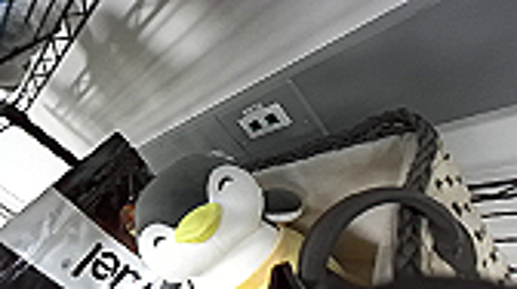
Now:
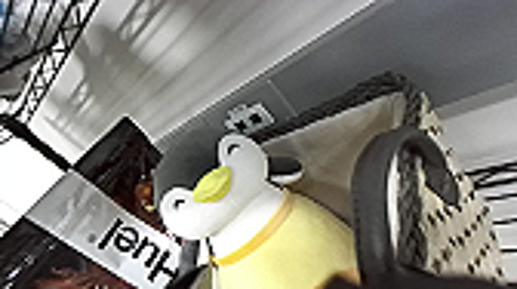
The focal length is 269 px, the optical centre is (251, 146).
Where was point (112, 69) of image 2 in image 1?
[117, 58]
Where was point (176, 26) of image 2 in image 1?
[190, 16]
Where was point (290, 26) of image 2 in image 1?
[315, 22]
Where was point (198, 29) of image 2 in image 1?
[213, 20]
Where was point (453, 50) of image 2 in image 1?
[496, 58]
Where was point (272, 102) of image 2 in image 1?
[290, 104]
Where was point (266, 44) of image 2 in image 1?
[286, 40]
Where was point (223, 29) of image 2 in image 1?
[240, 22]
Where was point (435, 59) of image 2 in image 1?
[474, 67]
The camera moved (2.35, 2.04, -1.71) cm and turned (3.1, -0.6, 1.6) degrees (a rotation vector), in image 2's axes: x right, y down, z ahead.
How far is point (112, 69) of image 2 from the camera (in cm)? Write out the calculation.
Same point in image 1: (117, 58)
Lens distortion: small
Without the rotation = (117, 58) rotated by (-3.1, 0.6, -1.6) degrees = (120, 78)
Disparity in y = 78 - 69 = 9 px, too small to triangulate
Depth ≈ 47.5 cm
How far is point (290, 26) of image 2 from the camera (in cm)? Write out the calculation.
Same point in image 1: (315, 22)
Lens distortion: small
Without the rotation = (315, 22) rotated by (-3.1, 0.6, -1.6) degrees = (313, 37)
Disparity in x = 313 - 290 = 23 px
Pixels from centre = 313 - 251 = 62 px
Depth = (focal length · move right - pixels from centre · move ahead) / disparity = (269 · 2.35 - 62 · (-1.71)) / 23 = (632.15 - (-106.02)) / 23 = 738.17 / 23 = 32.1 cm
